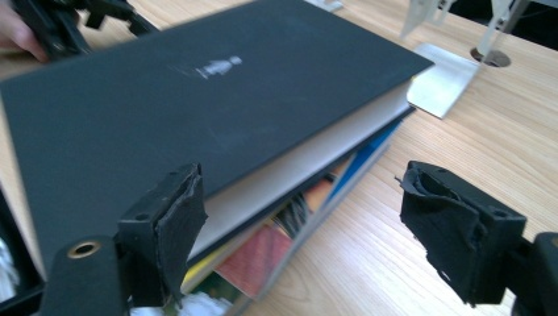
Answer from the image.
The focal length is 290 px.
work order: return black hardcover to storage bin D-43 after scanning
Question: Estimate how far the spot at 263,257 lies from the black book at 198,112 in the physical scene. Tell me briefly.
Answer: Just about 8.5 cm.

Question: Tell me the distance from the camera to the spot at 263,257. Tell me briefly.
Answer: About 15.6 cm.

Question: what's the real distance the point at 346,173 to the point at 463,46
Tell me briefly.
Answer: Approximately 32.0 cm.

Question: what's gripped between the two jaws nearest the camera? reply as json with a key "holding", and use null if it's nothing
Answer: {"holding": null}

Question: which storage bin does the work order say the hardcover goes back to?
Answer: D-43

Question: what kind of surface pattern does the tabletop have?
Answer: light wood grain

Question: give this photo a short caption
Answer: open gripper near a black hardcover book

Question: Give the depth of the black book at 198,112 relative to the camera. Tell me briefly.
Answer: Approximately 14.8 cm.

